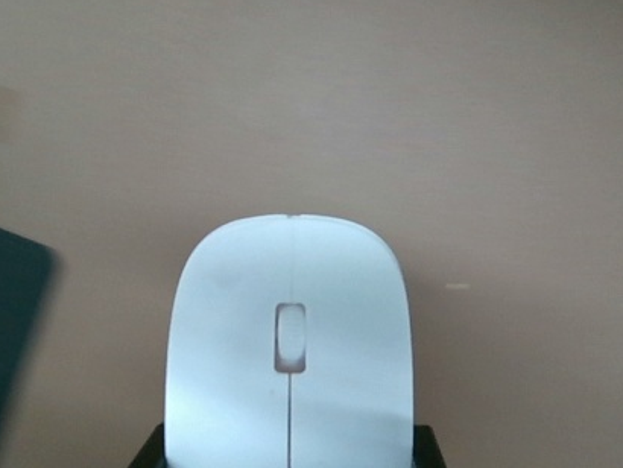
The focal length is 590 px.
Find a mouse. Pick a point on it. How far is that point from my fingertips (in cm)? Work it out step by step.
Where the fingertips would meet: at (292, 454), depth ≈ 16.4 cm
Mouse: at (289, 403), depth ≈ 13.1 cm
Ahead = object depth - fingertip depth = 13.1 - 16.4 = -3.3 cm
Right of the fingertips ≈ 0.1 cm
Down from the fingertips ≈ -2.4 cm
Distance = √(ahead² + right² + down²) = √((-3.3)² + 0.1² + (-2.4)²) = 4.1 cm
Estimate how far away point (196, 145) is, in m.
0.311
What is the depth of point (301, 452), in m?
0.131
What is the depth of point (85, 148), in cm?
31.4
